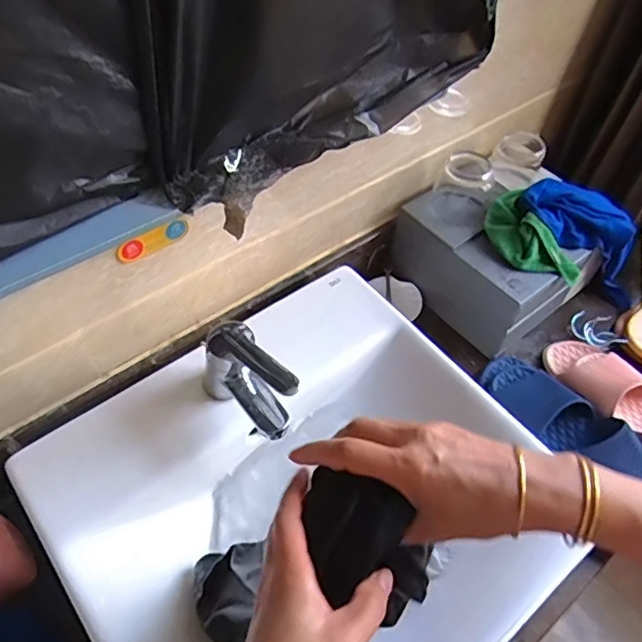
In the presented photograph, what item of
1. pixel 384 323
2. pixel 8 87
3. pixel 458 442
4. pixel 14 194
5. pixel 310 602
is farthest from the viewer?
pixel 384 323

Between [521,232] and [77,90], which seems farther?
[521,232]

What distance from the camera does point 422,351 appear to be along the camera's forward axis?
675mm

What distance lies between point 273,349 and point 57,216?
1.034ft

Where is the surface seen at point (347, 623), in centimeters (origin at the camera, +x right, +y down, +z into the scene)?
(1.3, 15.3, 28.8)

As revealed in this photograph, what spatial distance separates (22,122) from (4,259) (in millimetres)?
125

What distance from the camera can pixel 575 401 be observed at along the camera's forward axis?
736 millimetres

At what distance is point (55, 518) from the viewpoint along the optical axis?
0.563 meters

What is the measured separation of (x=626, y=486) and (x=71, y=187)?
44.5cm

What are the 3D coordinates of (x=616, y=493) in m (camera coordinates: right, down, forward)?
(0.160, 0.093, 0.307)

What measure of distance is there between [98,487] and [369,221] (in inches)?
19.84

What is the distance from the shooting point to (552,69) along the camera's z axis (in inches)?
34.99

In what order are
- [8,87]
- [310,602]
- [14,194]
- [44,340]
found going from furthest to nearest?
[44,340] > [14,194] > [8,87] > [310,602]

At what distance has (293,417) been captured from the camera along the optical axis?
699 millimetres

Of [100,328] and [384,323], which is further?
[384,323]

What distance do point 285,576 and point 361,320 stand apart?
43.4 cm

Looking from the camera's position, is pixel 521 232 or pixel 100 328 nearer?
pixel 100 328

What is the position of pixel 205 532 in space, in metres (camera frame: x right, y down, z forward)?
(-0.124, 0.227, 0.611)

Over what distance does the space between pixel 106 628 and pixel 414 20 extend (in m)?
0.637

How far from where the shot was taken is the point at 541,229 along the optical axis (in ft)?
2.493

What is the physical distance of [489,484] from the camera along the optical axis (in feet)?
1.024

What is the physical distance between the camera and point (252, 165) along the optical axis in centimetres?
55.2

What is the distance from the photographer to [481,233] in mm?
803
